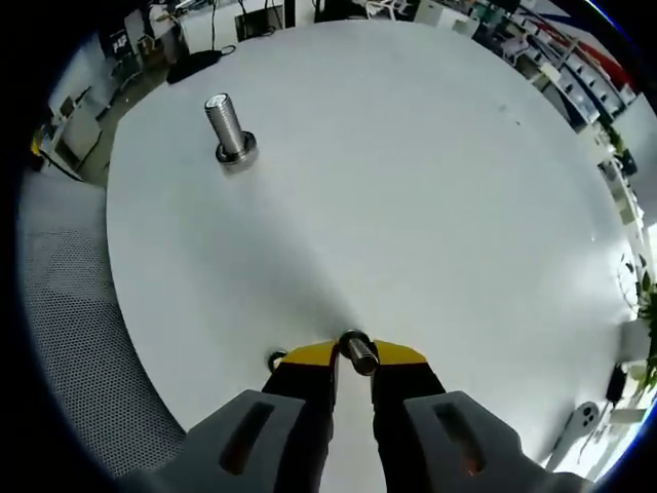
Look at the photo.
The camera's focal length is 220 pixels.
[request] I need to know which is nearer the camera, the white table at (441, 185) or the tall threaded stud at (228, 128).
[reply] Between the white table at (441, 185) and the tall threaded stud at (228, 128), the one that comes first in depth is the tall threaded stud.
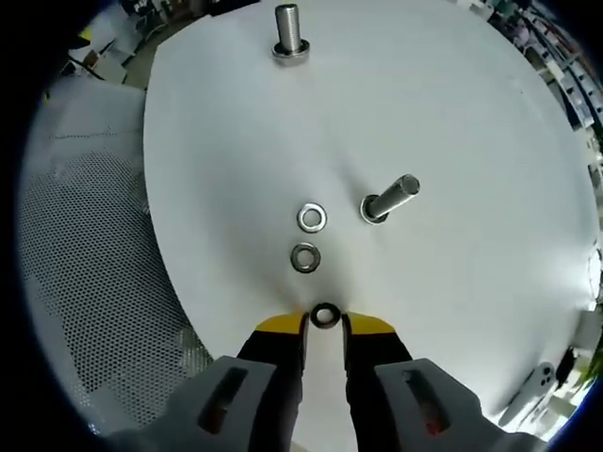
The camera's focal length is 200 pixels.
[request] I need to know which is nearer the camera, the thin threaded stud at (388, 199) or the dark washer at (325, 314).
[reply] Between the thin threaded stud at (388, 199) and the dark washer at (325, 314), the one that comes first in depth is the thin threaded stud.
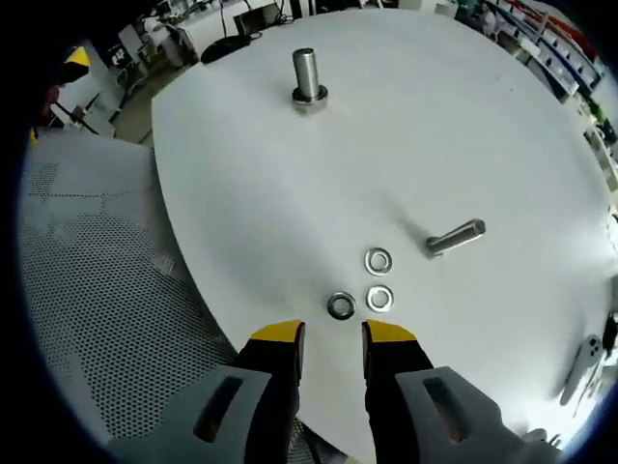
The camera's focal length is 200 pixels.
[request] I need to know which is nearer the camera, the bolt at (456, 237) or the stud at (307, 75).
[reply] Between the bolt at (456, 237) and the stud at (307, 75), the one that comes first in depth is the bolt.
